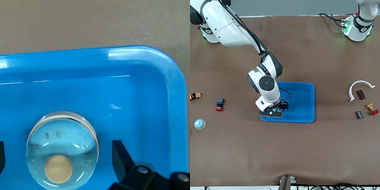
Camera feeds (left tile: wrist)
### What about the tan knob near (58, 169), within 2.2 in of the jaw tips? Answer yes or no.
Yes.

